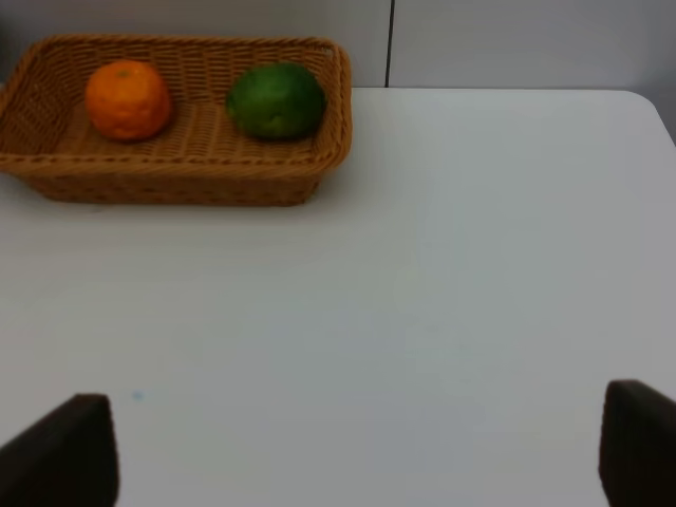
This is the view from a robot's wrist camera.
width of the orange located at (128, 100): 69mm.
the orange located at (128, 100) camera range: 556mm.
the orange located at (128, 100) / the tan basket located at (198, 163) distance: 121mm.
